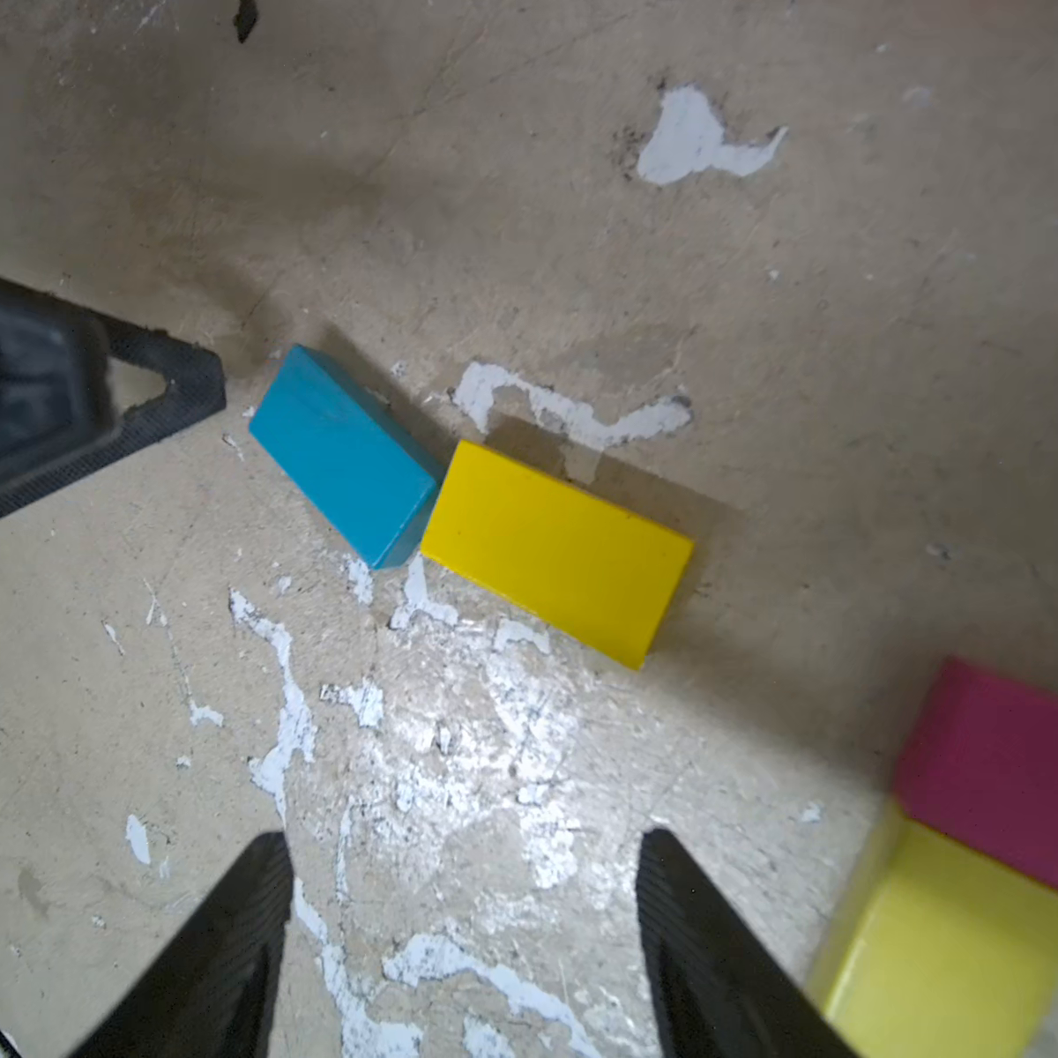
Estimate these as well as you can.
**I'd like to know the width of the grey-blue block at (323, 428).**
Roughly 0.032 m.

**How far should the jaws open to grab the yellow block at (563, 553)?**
Probably around 0.029 m.

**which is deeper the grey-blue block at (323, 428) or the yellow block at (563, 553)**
The grey-blue block is the more distant one.

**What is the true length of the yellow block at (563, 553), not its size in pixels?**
Roughly 0.060 m.

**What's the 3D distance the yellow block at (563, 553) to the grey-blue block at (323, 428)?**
Approximately 0.075 m.

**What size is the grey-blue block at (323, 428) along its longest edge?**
It's about 0.062 m long.

